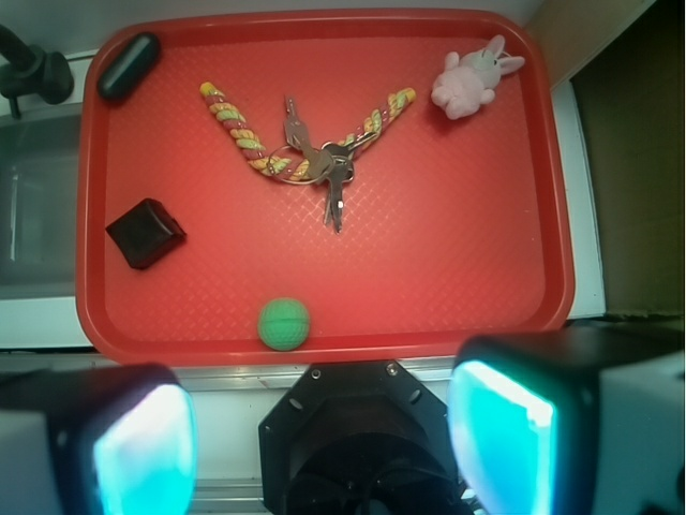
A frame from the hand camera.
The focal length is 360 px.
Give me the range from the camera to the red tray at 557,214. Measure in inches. 11.5
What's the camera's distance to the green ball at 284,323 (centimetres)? 26.3
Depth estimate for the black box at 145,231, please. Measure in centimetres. 27.8
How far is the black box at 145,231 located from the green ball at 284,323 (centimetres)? 13.5
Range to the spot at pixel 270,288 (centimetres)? 29.6
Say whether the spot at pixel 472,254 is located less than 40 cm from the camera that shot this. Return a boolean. true
